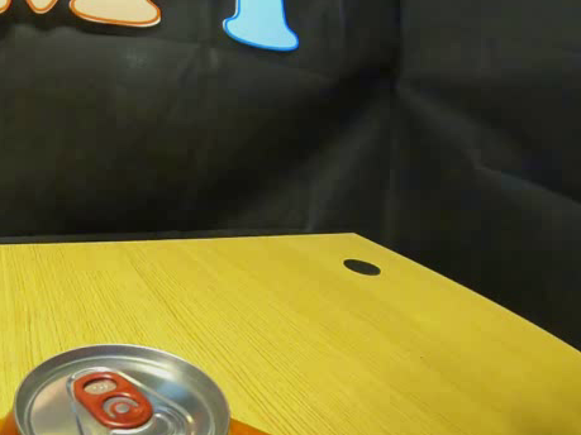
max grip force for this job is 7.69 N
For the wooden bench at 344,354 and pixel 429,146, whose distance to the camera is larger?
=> pixel 429,146
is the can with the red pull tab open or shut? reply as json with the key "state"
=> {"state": "shut"}
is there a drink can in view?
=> yes, there is
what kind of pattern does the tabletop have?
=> it has a fine, streaky wood grain.
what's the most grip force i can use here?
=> 7.69 N
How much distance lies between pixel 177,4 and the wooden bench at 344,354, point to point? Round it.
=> 57 centimetres
